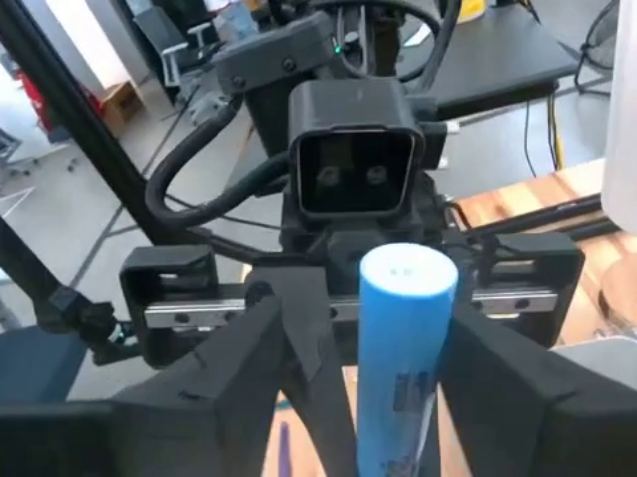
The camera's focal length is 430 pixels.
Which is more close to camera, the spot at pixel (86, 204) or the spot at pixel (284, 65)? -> The spot at pixel (284, 65)
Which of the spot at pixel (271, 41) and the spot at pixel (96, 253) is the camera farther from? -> The spot at pixel (96, 253)
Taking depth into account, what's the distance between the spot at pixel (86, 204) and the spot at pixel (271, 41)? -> 415 centimetres
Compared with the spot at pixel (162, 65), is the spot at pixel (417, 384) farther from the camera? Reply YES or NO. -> NO
